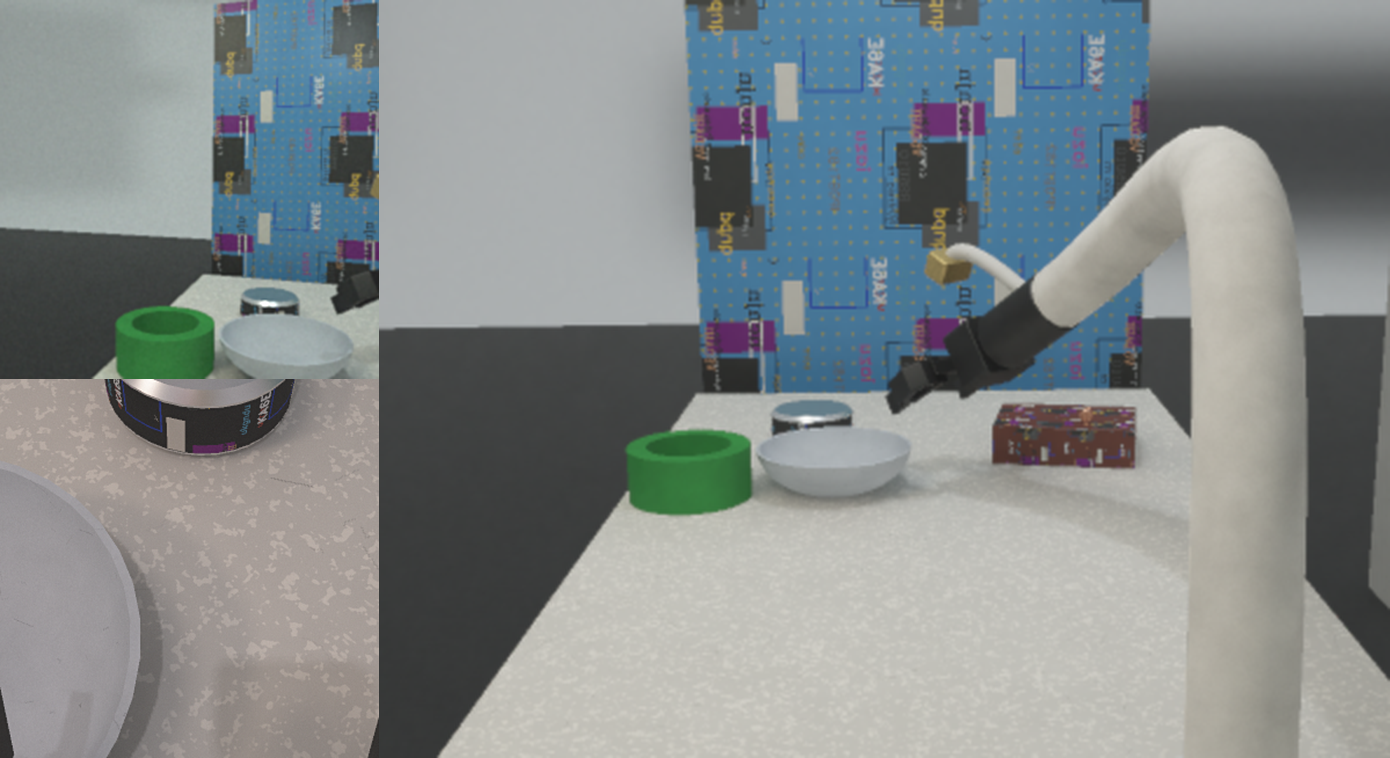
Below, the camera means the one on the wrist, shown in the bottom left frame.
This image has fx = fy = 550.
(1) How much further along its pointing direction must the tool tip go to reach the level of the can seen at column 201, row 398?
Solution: For the fingertips to be even with the can seen at column 201, row 398, the arm must advance 13.8 centimetres.
